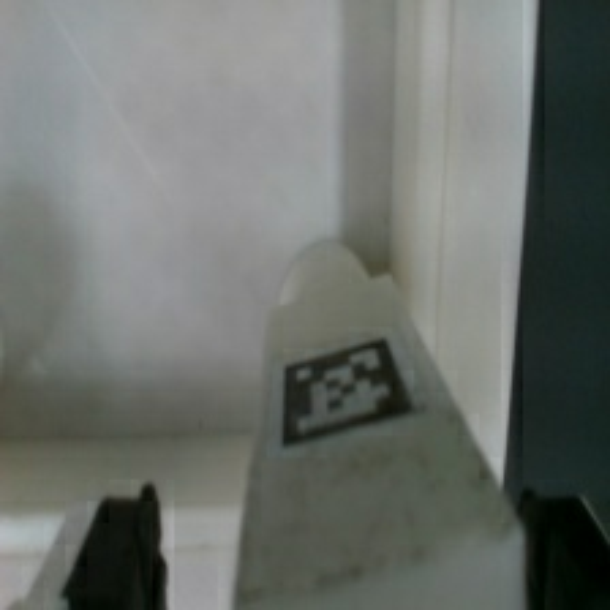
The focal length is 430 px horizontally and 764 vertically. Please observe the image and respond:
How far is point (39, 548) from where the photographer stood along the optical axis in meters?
0.115

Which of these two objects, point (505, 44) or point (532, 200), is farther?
point (532, 200)

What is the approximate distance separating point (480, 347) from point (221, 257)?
7.4cm

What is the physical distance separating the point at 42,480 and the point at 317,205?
9.2cm

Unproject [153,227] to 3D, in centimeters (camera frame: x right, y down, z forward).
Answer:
(-4.6, -1.2, 12.7)

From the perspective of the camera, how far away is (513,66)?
0.328ft

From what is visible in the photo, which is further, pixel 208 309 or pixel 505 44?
pixel 208 309

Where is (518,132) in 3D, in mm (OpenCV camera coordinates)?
(50, -22, 102)

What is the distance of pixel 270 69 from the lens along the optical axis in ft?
0.401

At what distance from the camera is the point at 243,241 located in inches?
5.08

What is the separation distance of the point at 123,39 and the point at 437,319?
0.094 m

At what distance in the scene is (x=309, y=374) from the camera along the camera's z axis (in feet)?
0.270

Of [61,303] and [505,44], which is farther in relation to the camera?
[61,303]

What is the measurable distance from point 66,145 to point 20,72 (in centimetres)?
1.6

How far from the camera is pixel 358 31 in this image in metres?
0.122

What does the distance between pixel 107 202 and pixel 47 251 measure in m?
0.019

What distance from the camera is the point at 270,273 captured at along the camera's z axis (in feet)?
0.430

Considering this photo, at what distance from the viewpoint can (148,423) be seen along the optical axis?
0.136m

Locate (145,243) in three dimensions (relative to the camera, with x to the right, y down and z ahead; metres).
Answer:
(-0.048, -0.009, 0.127)

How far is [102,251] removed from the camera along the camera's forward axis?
127 millimetres
